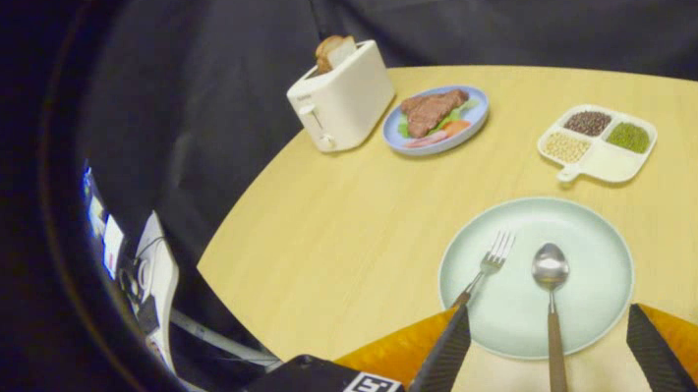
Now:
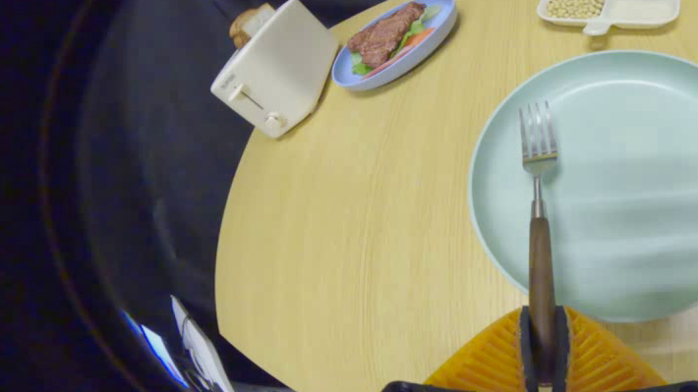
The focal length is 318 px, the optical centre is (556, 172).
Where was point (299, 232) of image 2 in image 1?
[315, 234]
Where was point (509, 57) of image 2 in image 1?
[505, 173]
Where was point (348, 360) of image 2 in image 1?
[316, 325]
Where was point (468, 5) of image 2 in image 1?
[499, 107]
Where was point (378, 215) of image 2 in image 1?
[378, 249]
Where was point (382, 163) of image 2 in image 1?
[393, 216]
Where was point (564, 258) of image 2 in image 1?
[474, 314]
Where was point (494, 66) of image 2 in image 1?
[492, 177]
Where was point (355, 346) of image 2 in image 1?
[326, 319]
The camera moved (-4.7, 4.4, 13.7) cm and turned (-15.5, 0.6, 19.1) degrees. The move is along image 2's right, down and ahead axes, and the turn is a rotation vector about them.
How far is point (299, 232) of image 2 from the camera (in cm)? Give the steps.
Match in image 1: (315, 234)
Lens distortion: too large to triangulate
Depth by eye ≈ 24.9 cm
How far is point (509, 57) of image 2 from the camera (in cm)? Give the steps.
Match in image 1: (505, 173)
Lens distortion: too large to triangulate
Depth by eye ≈ 31.0 cm
